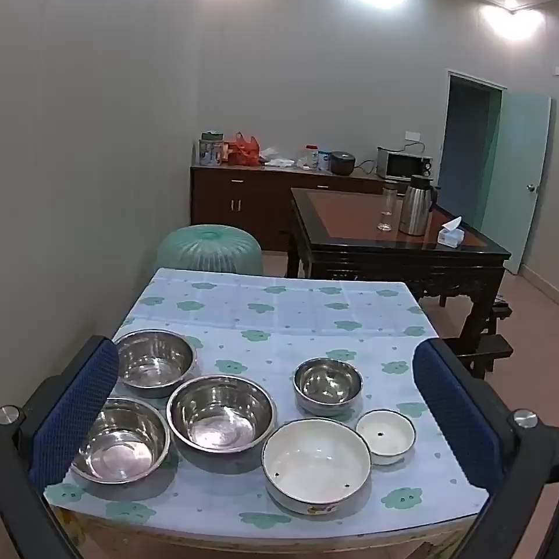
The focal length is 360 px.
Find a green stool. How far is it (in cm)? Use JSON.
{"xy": [197, 246], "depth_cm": 169.6}
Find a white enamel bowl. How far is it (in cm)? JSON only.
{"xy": [317, 462], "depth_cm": 48.5}
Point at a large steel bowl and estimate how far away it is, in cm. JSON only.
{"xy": [155, 359], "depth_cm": 68.8}
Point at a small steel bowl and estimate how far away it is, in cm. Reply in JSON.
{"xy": [217, 412], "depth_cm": 57.8}
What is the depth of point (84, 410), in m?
0.087
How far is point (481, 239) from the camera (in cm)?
150.9
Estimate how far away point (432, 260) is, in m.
1.368
